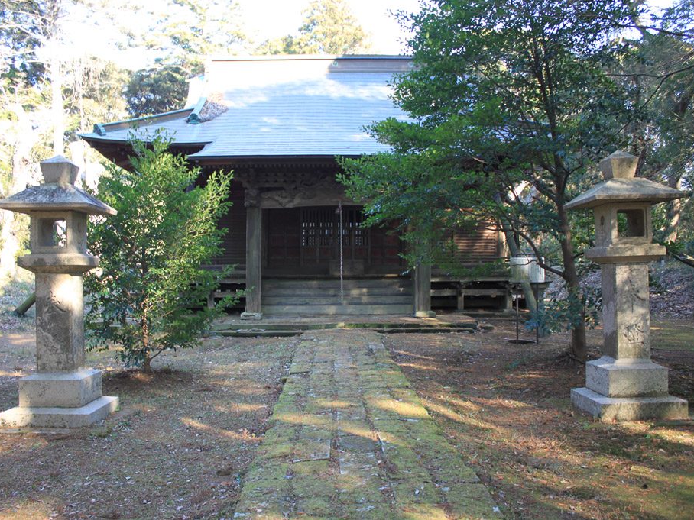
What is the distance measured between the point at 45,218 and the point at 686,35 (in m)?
6.97

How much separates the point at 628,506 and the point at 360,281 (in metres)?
10.3

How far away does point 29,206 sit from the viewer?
4708 millimetres

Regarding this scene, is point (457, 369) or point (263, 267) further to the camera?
point (263, 267)

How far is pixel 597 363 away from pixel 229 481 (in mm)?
3445

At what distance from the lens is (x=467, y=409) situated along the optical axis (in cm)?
511

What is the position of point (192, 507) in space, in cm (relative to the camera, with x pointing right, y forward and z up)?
(-94, 320, -150)

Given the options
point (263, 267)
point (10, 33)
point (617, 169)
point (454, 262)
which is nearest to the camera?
point (617, 169)

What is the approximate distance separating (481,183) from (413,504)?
13.5 ft

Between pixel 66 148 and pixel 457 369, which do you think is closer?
pixel 457 369

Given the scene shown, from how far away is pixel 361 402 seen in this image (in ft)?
16.9

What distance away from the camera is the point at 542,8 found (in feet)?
18.4

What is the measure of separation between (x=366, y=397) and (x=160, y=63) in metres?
31.5

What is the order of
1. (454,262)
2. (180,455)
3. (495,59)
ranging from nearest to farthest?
(180,455) → (495,59) → (454,262)

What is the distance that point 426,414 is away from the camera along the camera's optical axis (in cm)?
470

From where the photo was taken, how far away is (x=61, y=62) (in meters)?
25.8

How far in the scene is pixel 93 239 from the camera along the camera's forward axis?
5786 mm

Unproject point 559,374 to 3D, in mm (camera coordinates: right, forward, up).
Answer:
(2480, 6138, -1340)

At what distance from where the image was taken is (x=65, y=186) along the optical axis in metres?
4.91

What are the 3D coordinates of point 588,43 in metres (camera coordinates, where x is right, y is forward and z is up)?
(2.75, 5.96, 2.46)

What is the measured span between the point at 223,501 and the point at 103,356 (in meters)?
6.21

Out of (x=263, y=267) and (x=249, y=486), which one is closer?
(x=249, y=486)

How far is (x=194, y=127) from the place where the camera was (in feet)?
44.1
